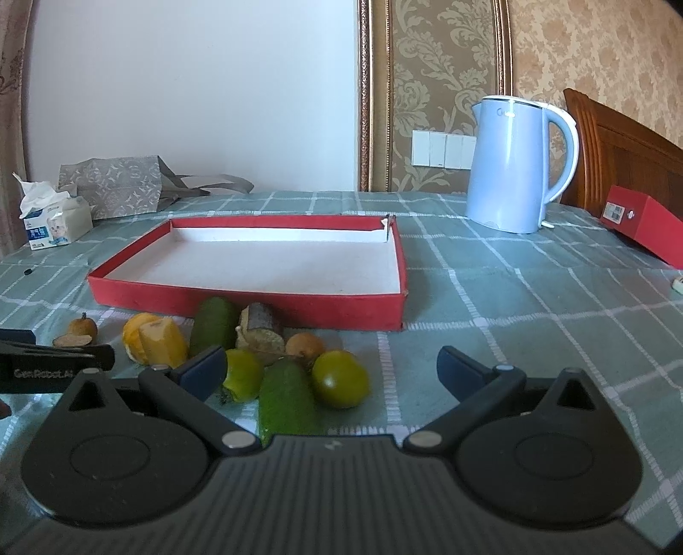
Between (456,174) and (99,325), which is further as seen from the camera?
(456,174)

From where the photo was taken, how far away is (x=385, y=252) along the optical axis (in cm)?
37.5

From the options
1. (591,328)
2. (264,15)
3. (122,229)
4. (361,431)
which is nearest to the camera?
(361,431)

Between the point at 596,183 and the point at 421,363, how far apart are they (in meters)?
0.867

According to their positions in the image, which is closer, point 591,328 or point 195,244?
point 591,328

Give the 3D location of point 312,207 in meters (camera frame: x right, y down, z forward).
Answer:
(-0.038, -0.119, 0.576)

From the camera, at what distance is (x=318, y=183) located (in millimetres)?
846

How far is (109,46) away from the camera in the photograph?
0.619 metres

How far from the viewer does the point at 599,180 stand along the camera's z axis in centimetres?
64.3

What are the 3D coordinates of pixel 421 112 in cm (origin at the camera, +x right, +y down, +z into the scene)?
(21.2, -38.6, 68.0)

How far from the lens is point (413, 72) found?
2.088 feet

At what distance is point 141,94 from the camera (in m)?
0.708

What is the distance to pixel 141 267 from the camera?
34.7 cm

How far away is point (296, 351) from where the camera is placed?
0.202m

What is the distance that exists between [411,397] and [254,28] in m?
0.906

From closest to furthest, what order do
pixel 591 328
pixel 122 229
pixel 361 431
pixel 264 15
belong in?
1. pixel 361 431
2. pixel 591 328
3. pixel 122 229
4. pixel 264 15

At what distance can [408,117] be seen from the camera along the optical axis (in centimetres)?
68.7

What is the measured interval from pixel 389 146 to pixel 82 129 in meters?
0.981

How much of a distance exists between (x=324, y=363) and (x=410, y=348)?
3.35 inches

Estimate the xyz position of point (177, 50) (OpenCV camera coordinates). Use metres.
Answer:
(-0.443, -0.632, 0.661)

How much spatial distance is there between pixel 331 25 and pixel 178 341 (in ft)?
2.770

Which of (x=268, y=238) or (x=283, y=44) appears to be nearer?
(x=268, y=238)

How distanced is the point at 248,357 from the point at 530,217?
0.502 m
